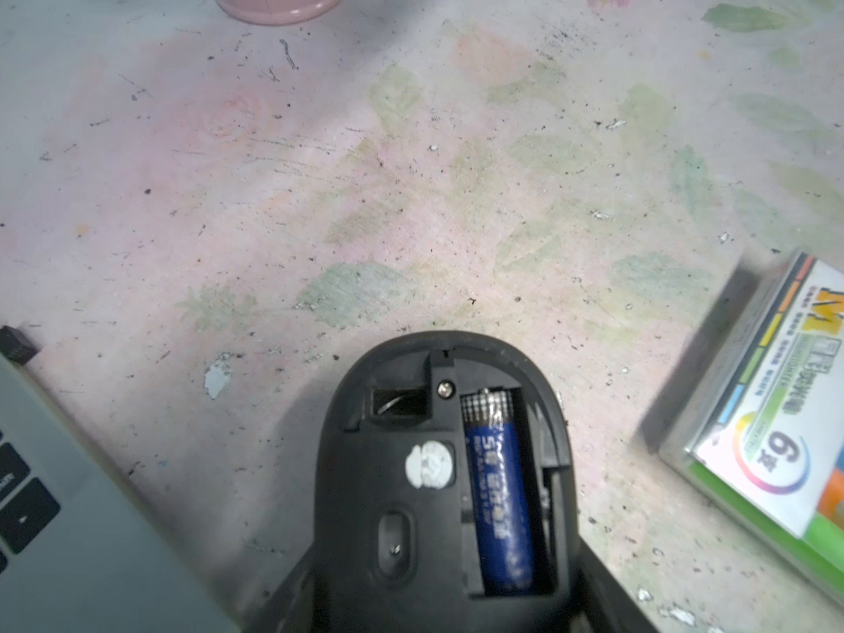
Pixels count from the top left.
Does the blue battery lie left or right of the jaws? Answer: To reach the blue battery, the hand has to go right.
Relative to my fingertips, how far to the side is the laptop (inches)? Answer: The left/right displacement of the laptop relative to the tool tip is 4.9 in to the left.
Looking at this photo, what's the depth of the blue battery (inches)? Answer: By my estimate, the blue battery is 2.7 in from the camera.
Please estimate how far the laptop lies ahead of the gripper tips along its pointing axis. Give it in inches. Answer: Ignoring sideways offset, the laptop is ahead of the fingertips along the tool axis by 0.4 in.
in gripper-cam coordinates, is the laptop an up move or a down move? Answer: In this camera frame, the fingers aim at the laptop once they move down.
